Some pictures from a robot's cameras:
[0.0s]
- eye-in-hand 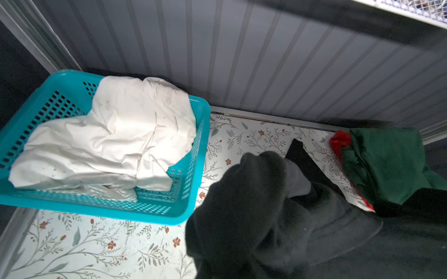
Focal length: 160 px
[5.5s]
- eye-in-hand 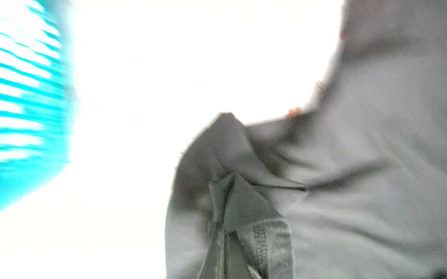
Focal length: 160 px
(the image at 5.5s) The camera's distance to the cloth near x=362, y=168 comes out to 0.132 m.
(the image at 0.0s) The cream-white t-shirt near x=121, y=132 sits 0.407 m from the camera.
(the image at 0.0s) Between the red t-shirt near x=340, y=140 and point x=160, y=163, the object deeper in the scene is the red t-shirt near x=340, y=140.
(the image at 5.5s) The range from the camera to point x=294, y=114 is 0.149 m.
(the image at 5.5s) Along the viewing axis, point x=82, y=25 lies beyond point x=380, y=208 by 0.031 m.
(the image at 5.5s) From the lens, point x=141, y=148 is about 0.163 m away.
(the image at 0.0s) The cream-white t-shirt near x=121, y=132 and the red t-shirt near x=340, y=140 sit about 0.654 m from each other.
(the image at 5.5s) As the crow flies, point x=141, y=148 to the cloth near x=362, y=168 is 0.205 m.
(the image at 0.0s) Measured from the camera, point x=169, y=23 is 0.325 m away.
